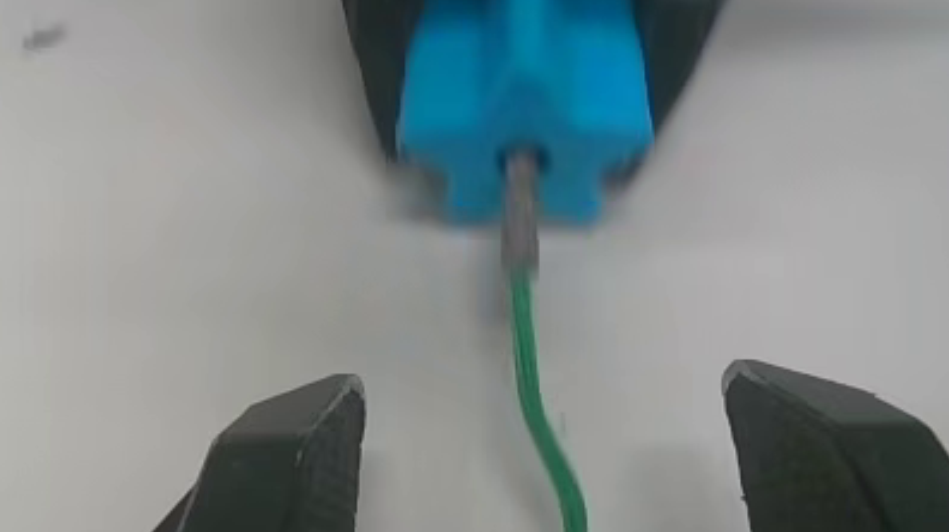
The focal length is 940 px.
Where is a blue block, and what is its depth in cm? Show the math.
Position in the image: (523, 53)
Edges: (406, 73), (643, 73)
Size in the image = 643 − 406 = 237 px
Physical size ≈ 3.2 cm
Distance = focal length × physical size ÷ size in the image = 940 × 3.2 ÷ 237 = 12.7 cm
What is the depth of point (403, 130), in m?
0.123
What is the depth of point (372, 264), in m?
0.140
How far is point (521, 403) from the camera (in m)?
0.129
